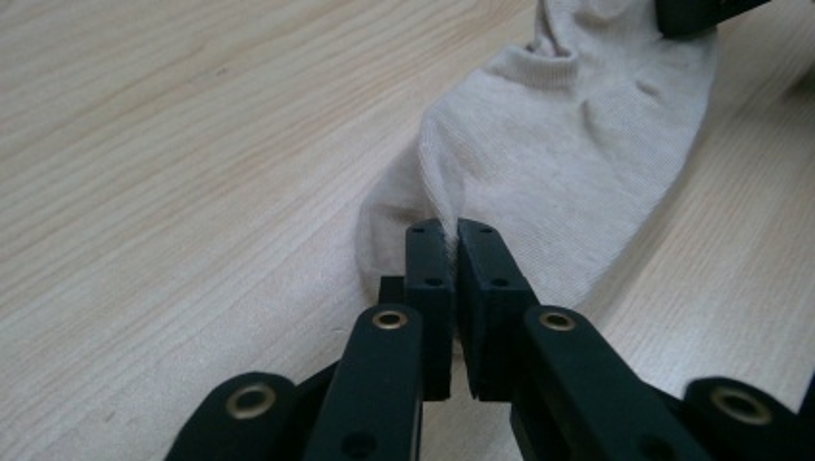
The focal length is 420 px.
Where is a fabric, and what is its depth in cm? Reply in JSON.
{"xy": [546, 152], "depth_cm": 16.4}
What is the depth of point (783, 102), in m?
0.203
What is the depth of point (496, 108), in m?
0.168
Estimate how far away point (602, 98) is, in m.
0.175
